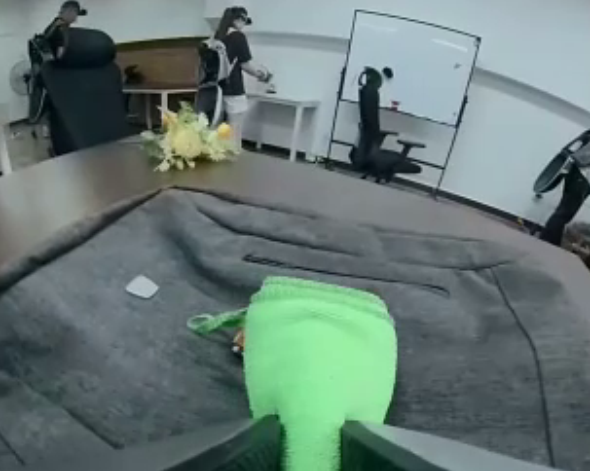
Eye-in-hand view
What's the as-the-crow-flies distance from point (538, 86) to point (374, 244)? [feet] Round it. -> 11
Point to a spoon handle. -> Can't see any spoon handle.
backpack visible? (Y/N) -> Y.
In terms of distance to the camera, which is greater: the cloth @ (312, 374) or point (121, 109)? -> point (121, 109)
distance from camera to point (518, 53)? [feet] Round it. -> 7
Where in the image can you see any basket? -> Not in view.
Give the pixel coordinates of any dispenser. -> Not in the image.
